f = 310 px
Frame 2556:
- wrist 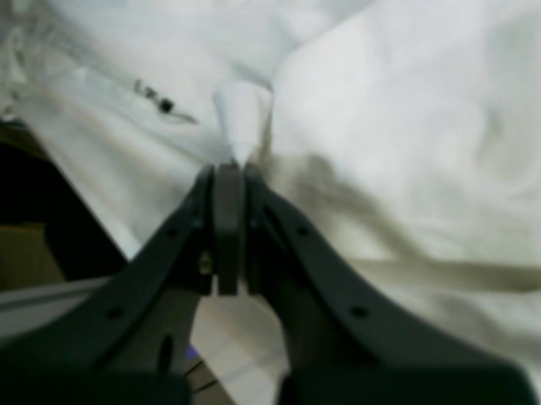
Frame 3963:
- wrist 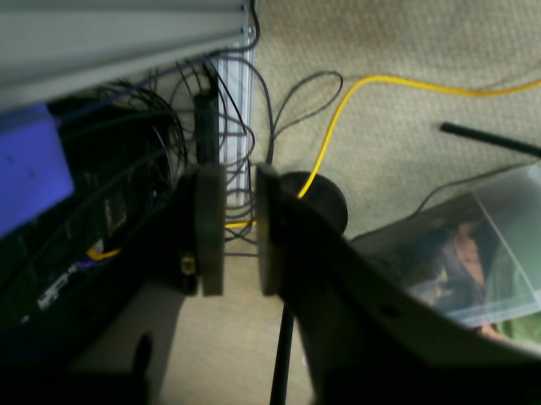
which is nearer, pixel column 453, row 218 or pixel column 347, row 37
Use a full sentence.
When pixel column 453, row 218 and pixel column 347, row 37 are compared by distance to the camera, the closer is pixel column 347, row 37.
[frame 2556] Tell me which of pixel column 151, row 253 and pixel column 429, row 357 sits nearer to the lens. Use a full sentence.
Of pixel column 429, row 357 and pixel column 151, row 253, the one nearer the lens is pixel column 429, row 357.
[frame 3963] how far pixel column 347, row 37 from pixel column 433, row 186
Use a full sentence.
Measured in 3D, the distance from pixel column 347, row 37 to pixel column 433, row 186 is 0.341 m.
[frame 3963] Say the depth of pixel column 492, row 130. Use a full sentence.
The estimated depth of pixel column 492, row 130 from the camera is 0.593 m.
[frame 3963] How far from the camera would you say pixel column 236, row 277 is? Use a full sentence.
From the lens, pixel column 236, row 277 is about 0.912 m away.
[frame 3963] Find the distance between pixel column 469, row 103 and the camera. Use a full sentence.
Pixel column 469, row 103 is at a depth of 0.575 m.
